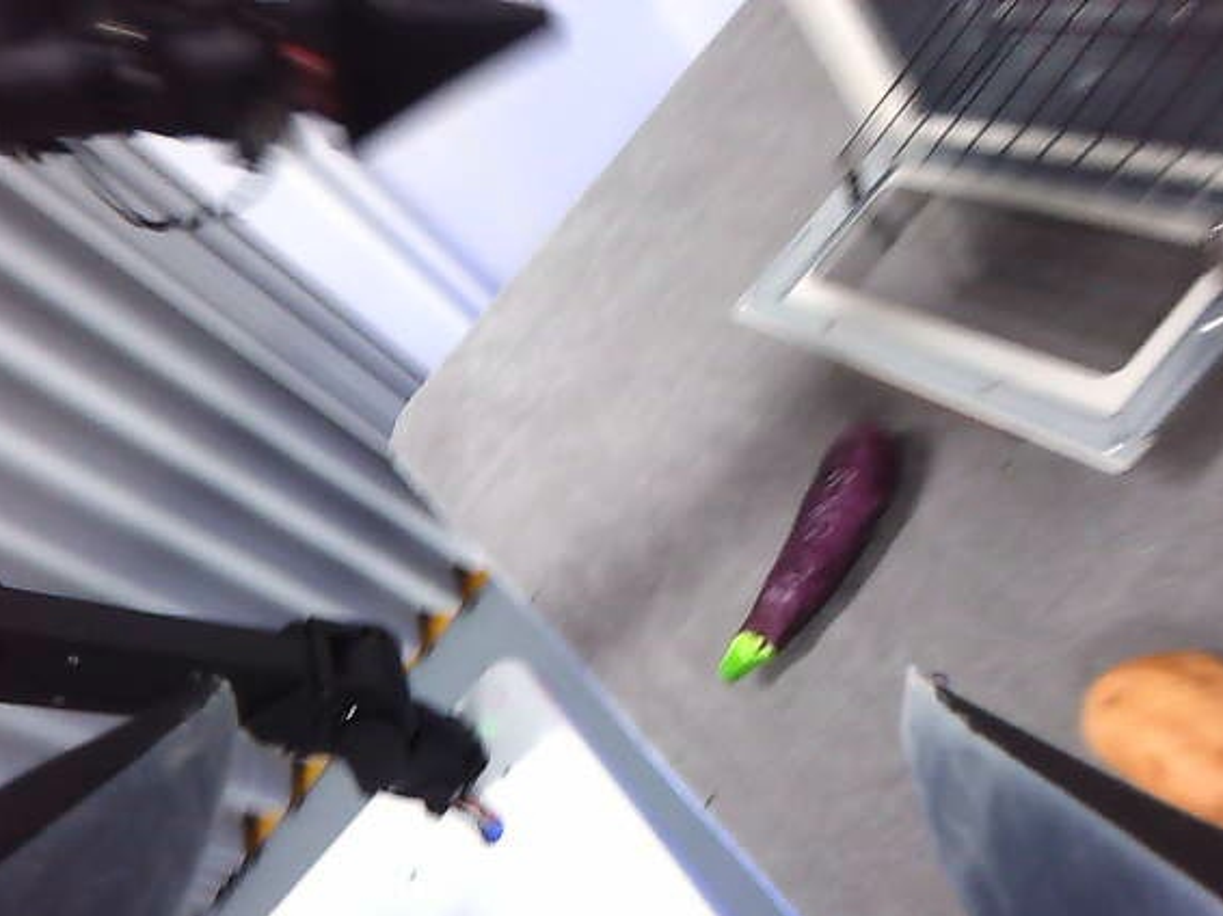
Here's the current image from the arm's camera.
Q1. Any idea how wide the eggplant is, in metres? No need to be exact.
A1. approximately 0.04 meters

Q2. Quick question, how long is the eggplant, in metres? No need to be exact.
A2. approximately 0.15 meters

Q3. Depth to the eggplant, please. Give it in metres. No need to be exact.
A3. approximately 0.54 meters

